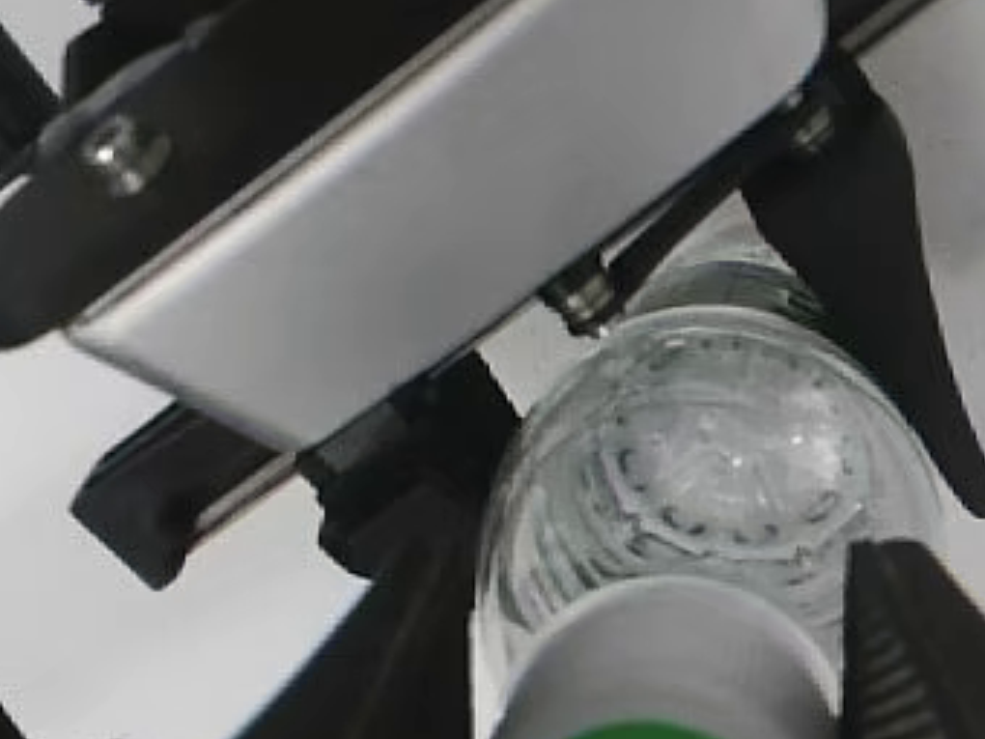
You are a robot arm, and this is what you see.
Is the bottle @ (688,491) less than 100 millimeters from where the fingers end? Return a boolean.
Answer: True
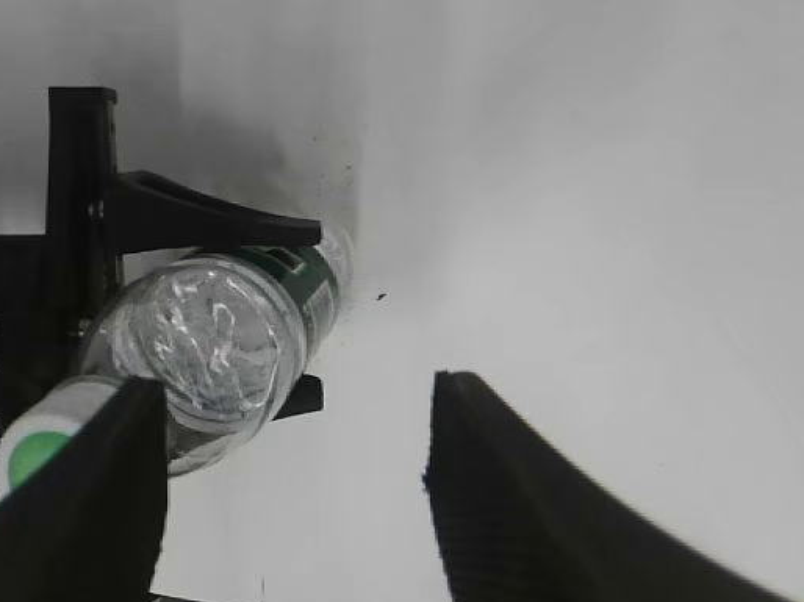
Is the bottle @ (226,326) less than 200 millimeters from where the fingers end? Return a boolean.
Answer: True
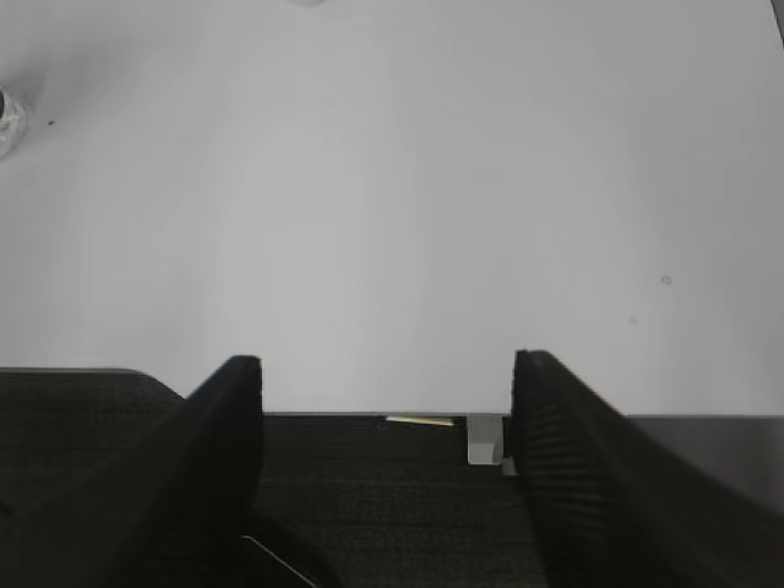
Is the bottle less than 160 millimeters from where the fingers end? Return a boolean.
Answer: False
